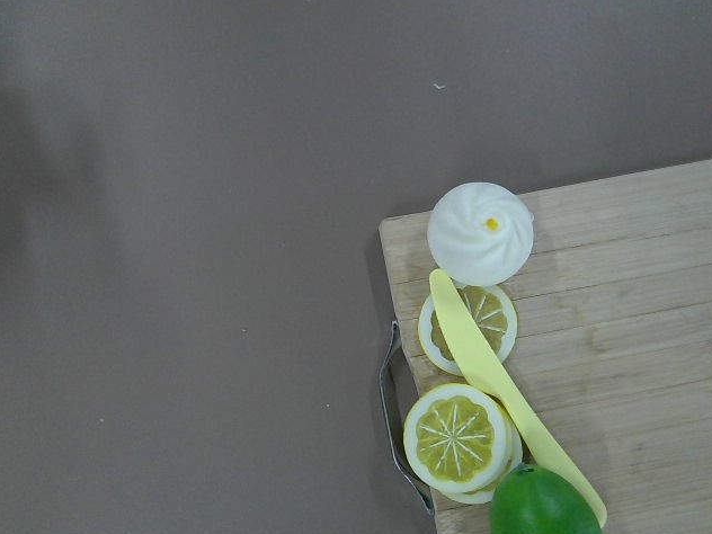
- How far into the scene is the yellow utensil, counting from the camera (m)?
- 0.299 m
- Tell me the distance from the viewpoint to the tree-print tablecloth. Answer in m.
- tree-print tablecloth not found
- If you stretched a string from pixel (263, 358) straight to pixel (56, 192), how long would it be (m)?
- 0.167 m
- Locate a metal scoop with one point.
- not found
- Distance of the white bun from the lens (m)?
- 0.279 m
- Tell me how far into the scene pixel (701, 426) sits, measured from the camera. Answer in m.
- 0.308 m
